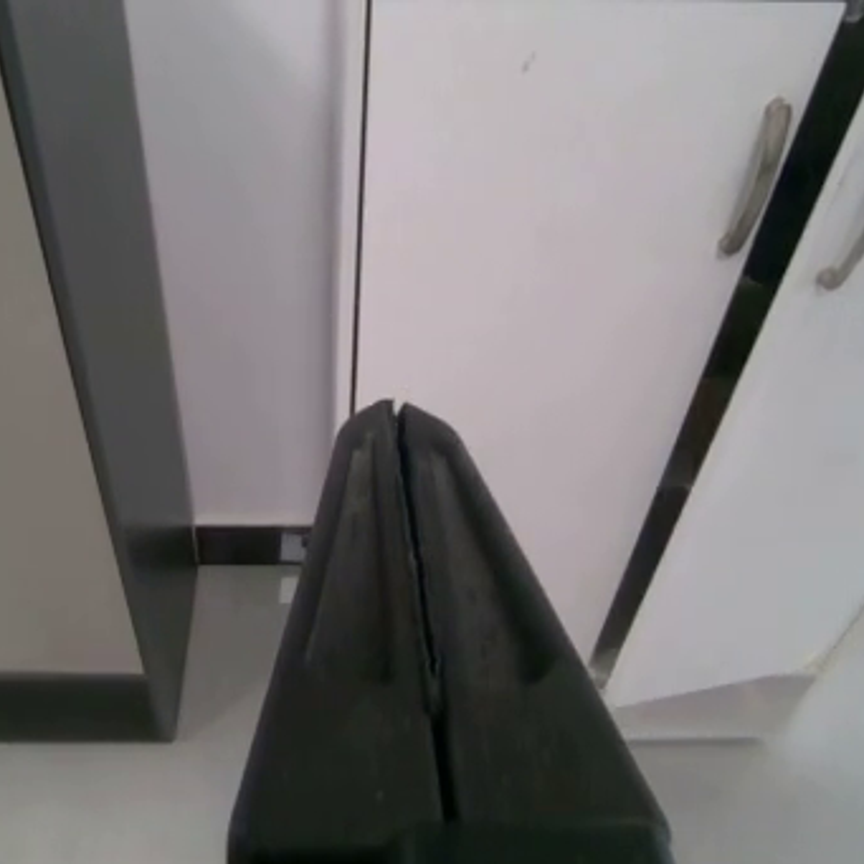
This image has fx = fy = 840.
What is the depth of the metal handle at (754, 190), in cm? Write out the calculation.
Physical span ≈ 9.2 cm
Endpoints: (732, 254), (785, 101)
Apparent span = √((785 − 732)² + (254 − 101)²) = 162 px
Distance = focal length × physical span ÷ apparent span = 840 × 9.2 ÷ 162 = 47.7 cm
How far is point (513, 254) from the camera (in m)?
0.527
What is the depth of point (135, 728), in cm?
95.4
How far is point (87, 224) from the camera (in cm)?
58.2
